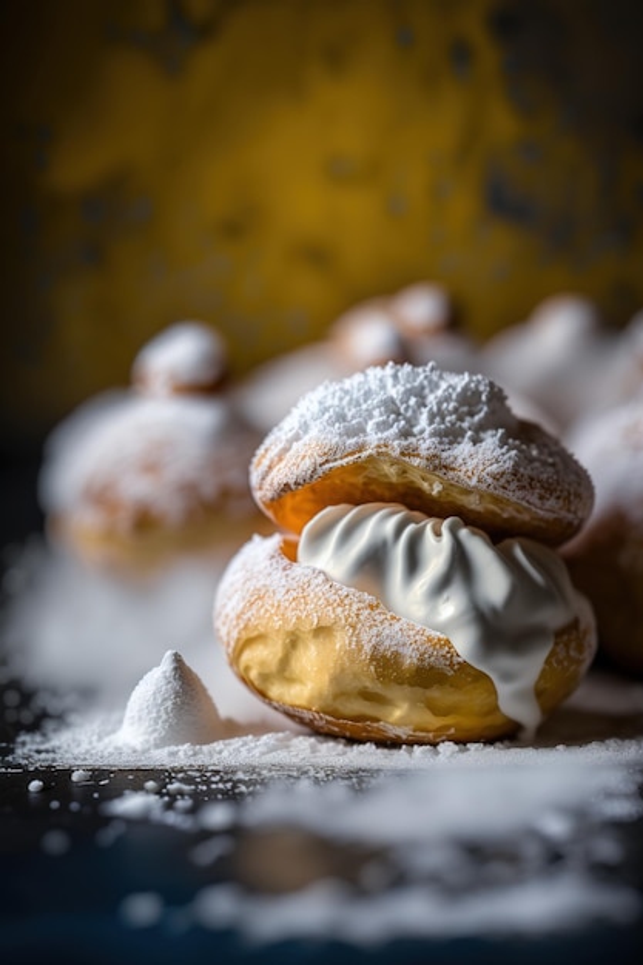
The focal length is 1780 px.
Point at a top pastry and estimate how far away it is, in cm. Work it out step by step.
Position in the image: (420, 455)
Edge pixels: (265, 440), (589, 480)
Apparent size = sqrt((589 - 265)^2 + (480 - 440)^2) = 326 px
Real size ≈ 6.8 cm
Distance from the camera = focal length * real size / apparent size = 1780 * 6.8 / 326 = 37.1 cm
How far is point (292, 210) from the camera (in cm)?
70.4
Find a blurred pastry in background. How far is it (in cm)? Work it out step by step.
Position in the image: (154, 461)
Edge pixels: (93, 563), (222, 344)
Apparent size = sqrt((222 - 93)^2 + (563 - 344)^2) = 254 px
Real size ≈ 7.7 cm
Distance from the camera = focal length * real size / apparent size = 1780 * 7.7 / 254 = 54.0 cm
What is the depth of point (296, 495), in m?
0.382
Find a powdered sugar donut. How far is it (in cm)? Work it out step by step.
Position in the image: (409, 564)
Edge pixels: (403, 740), (418, 370)
Apparent size = sqrt((418 - 403)^2 + (740 - 370)^2) = 370 px
Real size ≈ 7.7 cm
Distance from the camera = focal length * real size / apparent size = 1780 * 7.7 / 370 = 37.0 cm
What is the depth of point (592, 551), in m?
0.420
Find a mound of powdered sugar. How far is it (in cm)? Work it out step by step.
Position in the image: (170, 708)
Edge pixels: (122, 723), (210, 697)
Apparent size = sqrt((210 - 122)^2 + (723 - 697)^2) = 92 px
Real size ≈ 1.9 cm
Distance from the camera = focal length * real size / apparent size = 1780 * 1.9 / 92 = 36.8 cm
